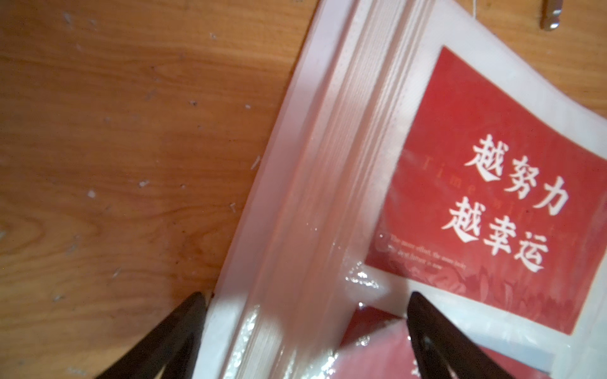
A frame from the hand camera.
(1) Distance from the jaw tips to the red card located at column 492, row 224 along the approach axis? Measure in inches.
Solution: 1.0 in
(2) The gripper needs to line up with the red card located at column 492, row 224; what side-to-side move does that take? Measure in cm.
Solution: 9.6 cm right
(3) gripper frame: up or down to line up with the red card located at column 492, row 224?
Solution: up
